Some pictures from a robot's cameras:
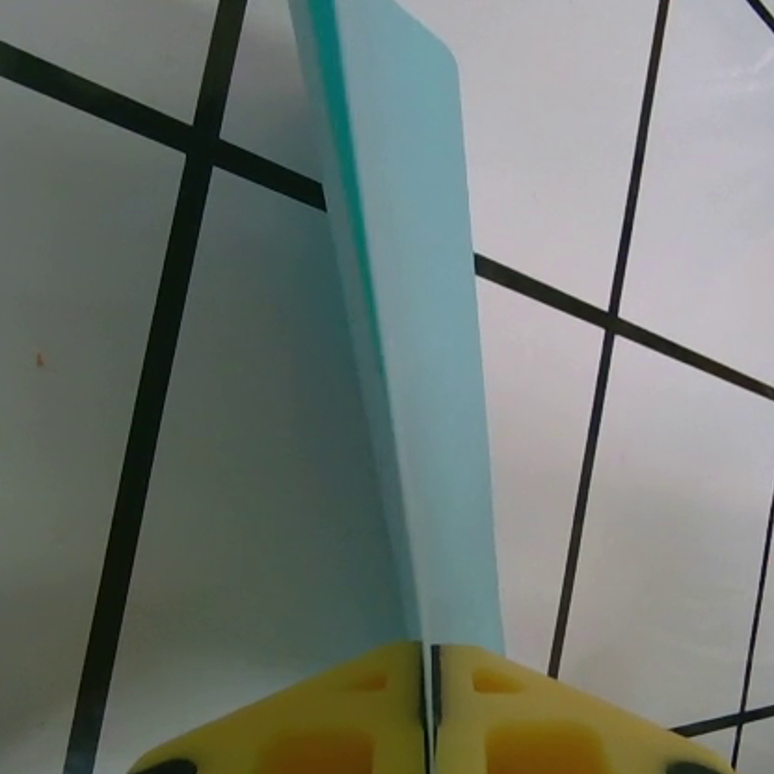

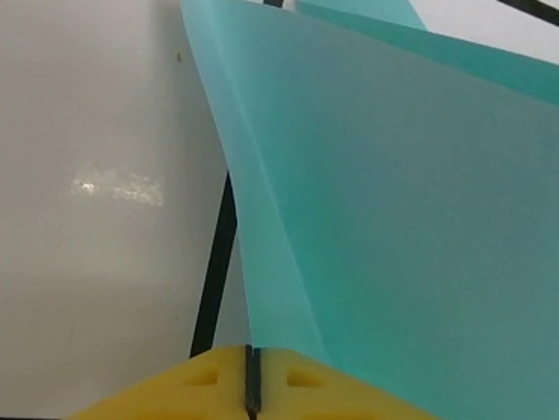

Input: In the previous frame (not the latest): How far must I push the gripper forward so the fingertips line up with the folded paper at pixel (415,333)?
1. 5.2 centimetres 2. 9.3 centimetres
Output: 1.
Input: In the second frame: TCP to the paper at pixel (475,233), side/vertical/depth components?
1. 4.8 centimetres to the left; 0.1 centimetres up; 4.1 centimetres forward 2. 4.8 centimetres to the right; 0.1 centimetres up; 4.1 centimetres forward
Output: 2.
